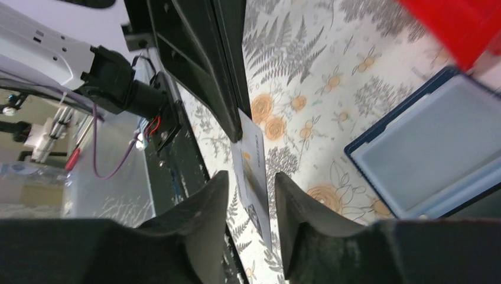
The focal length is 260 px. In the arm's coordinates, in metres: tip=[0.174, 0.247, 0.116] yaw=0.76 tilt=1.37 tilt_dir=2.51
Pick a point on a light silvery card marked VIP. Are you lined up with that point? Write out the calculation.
Light silvery card marked VIP: pixel (247, 149)
Spot straight below the gripper: (251, 176)
Gap right in the image ≈ 0.009 m
Gap up in the image ≈ 0.009 m
Image right, in the arm's axes = (cos(yaw), sin(yaw)) = (cos(0.76), sin(0.76)) = (0.725, 0.689)
Image up, in the arm's axes = (-sin(yaw), cos(yaw)) = (-0.689, 0.725)
Move = gap right · image right + gap up · image up = 0.009 · (0.725, 0.689) + 0.009 · (-0.689, 0.725) = (0.000, 0.013) m
New position = tip + move = (0.174, 0.247) + (0.000, 0.013) = (0.174, 0.260) m
Length of the move = √(0.000² + 0.013²) = 0.013 m
Lined up (within 0.02 m)? 0.013 < 0.02, so yes
